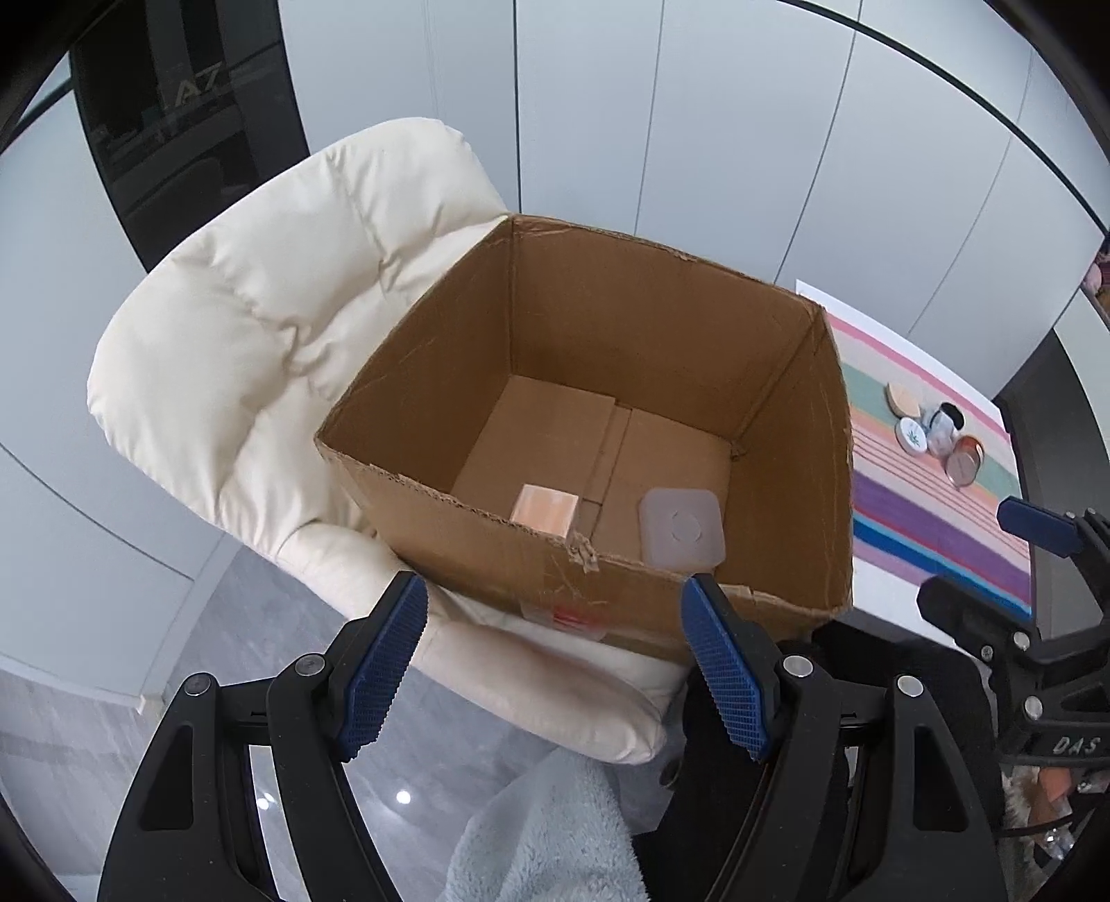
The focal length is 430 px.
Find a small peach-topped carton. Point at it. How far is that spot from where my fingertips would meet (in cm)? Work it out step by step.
Where the fingertips would meet: pixel (551, 580), depth ≈ 13.1 cm
Small peach-topped carton: pixel (545, 510), depth ≈ 37.0 cm
Forward = object depth − fingertip depth = 37.0 − 13.1 = 23.9 cm
Right of the fingertips ≈ -0.6 cm
Down from the fingertips ≈ 0.1 cm
Distance = √(forward² + right² + down²) = √(23.9² + (-0.6)² + 0.1²) = 23.9 cm
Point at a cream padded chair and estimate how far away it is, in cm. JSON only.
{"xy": [277, 333], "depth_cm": 32.6}
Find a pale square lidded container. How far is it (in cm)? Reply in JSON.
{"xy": [682, 531], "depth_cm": 39.3}
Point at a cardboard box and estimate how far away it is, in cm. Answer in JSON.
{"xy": [797, 431], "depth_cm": 31.7}
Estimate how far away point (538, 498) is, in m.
0.375
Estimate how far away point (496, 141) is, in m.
1.004
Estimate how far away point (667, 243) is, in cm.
118.2
